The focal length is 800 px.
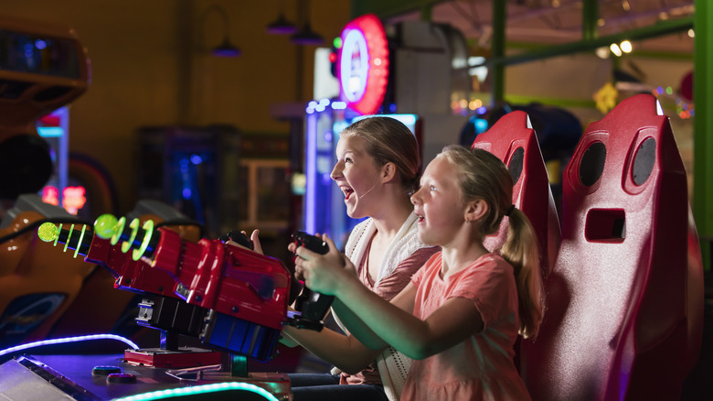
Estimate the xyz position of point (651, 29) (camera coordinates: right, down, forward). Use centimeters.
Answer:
(188, -109, 513)

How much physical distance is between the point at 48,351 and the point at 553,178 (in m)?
9.61

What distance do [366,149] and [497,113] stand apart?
2152 mm

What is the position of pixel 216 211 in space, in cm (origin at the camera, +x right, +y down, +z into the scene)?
(-197, 15, 1127)

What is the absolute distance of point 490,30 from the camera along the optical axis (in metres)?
12.5

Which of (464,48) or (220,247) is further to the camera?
(464,48)

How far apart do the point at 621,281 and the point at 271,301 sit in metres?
0.70

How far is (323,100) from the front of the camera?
6.23m

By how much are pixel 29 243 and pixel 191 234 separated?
620mm

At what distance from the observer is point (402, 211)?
1839 mm

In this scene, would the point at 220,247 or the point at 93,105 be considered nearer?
the point at 220,247

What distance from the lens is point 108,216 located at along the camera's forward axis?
3.92ft

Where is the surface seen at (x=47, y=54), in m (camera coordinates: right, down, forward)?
(-1.43, -0.67, 3.70)

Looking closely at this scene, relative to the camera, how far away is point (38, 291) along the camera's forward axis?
2811 mm

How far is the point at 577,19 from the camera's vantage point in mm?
12914

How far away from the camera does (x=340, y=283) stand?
121 cm

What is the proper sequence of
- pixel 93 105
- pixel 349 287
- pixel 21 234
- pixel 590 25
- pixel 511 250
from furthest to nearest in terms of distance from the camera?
pixel 93 105, pixel 590 25, pixel 21 234, pixel 511 250, pixel 349 287

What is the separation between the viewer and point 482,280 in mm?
1322

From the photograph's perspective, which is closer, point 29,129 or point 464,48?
point 29,129

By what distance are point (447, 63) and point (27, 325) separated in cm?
379

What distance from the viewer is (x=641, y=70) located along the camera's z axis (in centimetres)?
1341

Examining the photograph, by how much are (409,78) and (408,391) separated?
4.32 meters

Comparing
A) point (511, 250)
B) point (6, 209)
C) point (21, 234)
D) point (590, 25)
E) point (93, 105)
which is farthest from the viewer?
point (93, 105)
